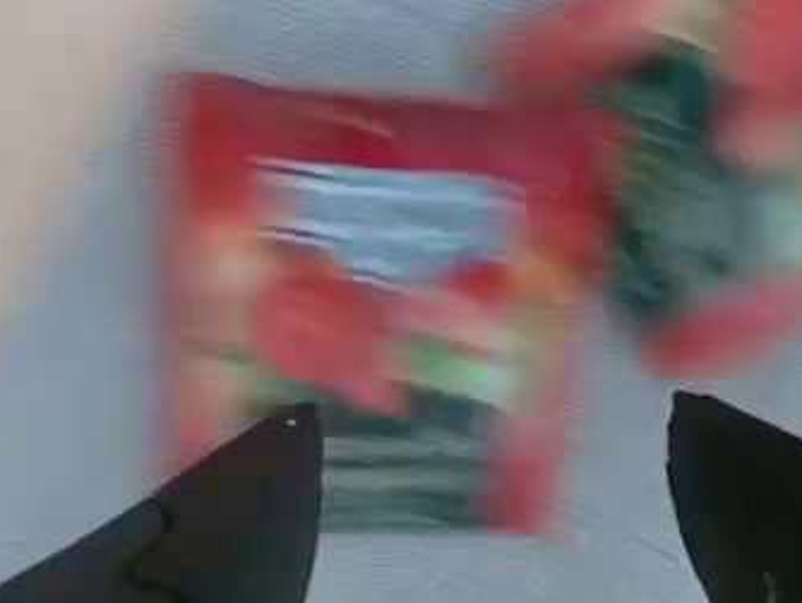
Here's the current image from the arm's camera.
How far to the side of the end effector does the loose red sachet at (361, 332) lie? left 19 mm
